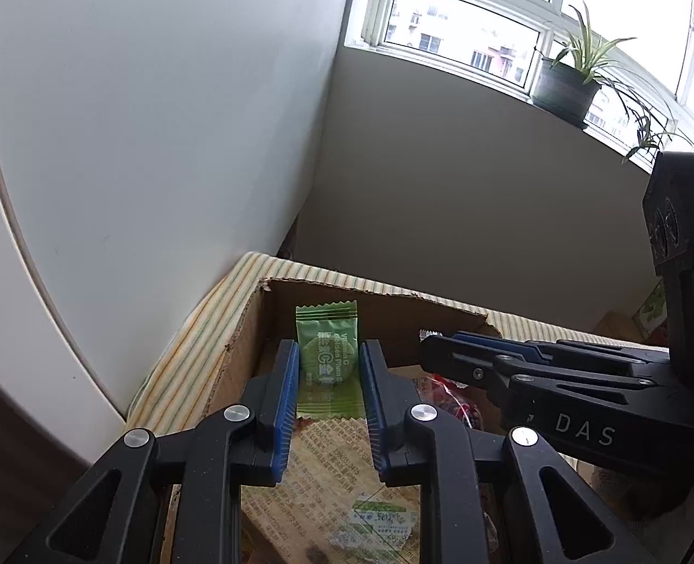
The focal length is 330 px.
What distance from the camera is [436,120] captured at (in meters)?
0.578

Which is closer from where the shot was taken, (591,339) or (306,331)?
(306,331)

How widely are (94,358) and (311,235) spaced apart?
2.218ft

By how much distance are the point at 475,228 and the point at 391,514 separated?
69.0 centimetres

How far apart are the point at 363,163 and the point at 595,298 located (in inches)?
30.35

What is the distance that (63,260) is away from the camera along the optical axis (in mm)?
96

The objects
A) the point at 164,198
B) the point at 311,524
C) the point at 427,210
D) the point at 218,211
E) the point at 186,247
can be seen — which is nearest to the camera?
the point at 311,524

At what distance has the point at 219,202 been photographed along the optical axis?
25.1 centimetres

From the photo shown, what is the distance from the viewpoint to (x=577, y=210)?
0.638 m

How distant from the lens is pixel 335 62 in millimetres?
531

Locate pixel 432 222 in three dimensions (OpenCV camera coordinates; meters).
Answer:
(0.191, -0.131, 0.718)

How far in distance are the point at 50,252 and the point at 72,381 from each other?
5.7 centimetres

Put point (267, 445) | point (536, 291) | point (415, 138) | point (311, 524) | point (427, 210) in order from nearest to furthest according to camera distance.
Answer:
point (267, 445)
point (311, 524)
point (415, 138)
point (427, 210)
point (536, 291)

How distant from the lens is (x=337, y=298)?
0.220m

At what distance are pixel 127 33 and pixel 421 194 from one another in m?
0.653

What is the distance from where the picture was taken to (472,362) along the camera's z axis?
131 mm

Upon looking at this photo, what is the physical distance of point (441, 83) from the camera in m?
0.533

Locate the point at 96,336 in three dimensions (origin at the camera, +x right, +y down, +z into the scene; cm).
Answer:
(-12.0, 2.8, 12.7)

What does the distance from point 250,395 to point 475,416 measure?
14.7cm

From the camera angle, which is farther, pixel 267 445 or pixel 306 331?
pixel 306 331

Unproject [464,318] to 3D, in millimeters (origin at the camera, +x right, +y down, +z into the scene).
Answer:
(82, 26, 222)

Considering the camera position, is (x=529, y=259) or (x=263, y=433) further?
(x=529, y=259)

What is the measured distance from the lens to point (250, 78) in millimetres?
226
